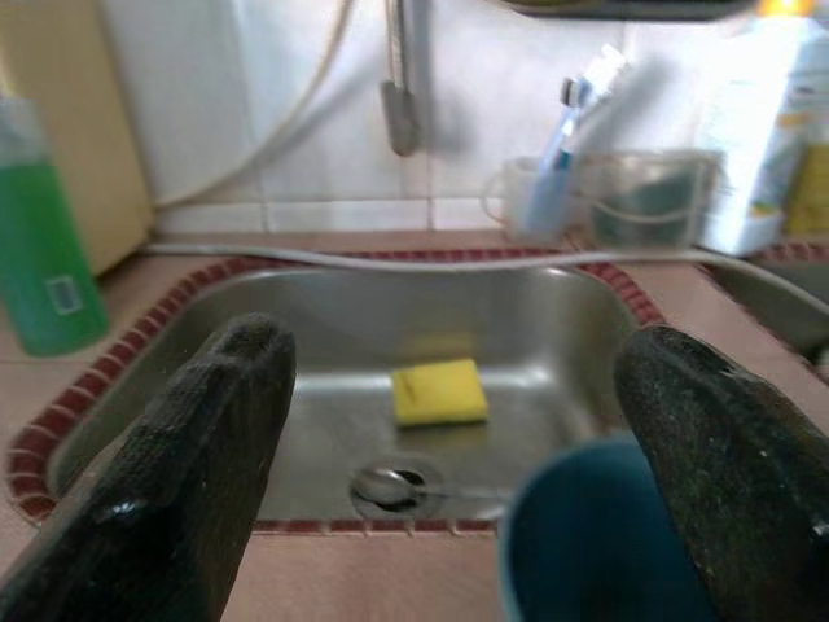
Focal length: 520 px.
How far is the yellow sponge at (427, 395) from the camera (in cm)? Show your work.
Real size ≈ 9.1 cm
Edge pixels: (395, 399), (482, 389)
Size in pixels = √((482 − 395)² + (399 − 389)²) = 88 px
Distance = focal length × real size / size in pixels = 520 × 9.1 / 88 = 53.8 cm
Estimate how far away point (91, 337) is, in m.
0.39
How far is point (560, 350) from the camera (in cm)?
54.2
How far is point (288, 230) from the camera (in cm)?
60.1
